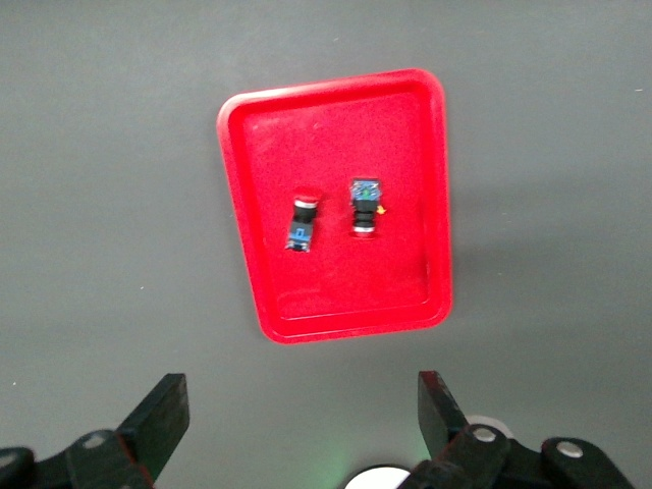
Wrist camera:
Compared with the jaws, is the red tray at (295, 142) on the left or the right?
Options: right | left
left
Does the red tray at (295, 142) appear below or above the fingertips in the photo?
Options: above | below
above
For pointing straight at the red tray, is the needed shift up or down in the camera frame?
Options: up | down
up
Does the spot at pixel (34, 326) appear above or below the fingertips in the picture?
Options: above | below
above
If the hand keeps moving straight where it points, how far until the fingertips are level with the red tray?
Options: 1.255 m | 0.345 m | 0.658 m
0.345 m
